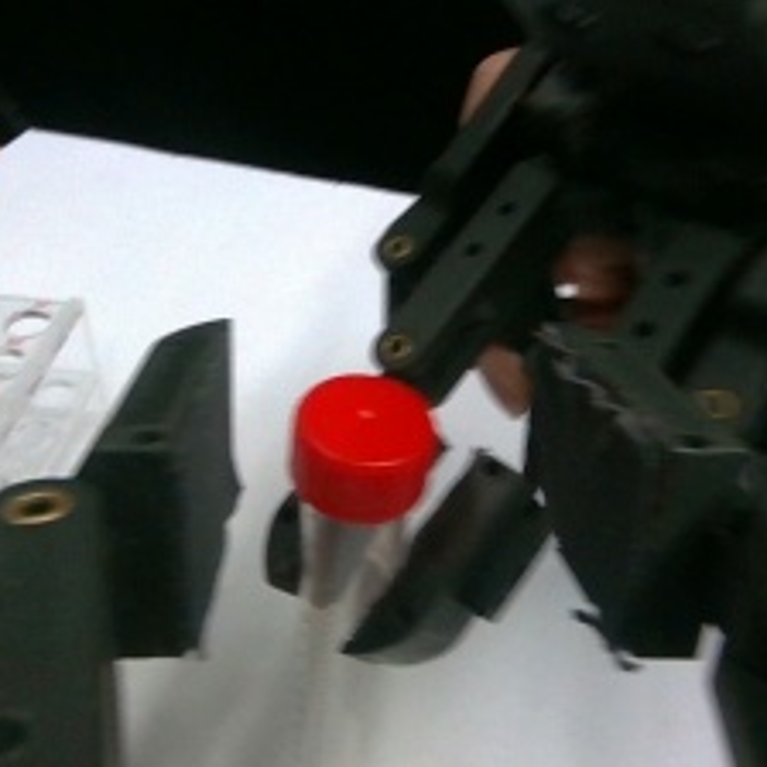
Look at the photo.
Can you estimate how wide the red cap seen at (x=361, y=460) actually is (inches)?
0.8 inches
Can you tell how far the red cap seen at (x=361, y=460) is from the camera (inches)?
4.0 inches
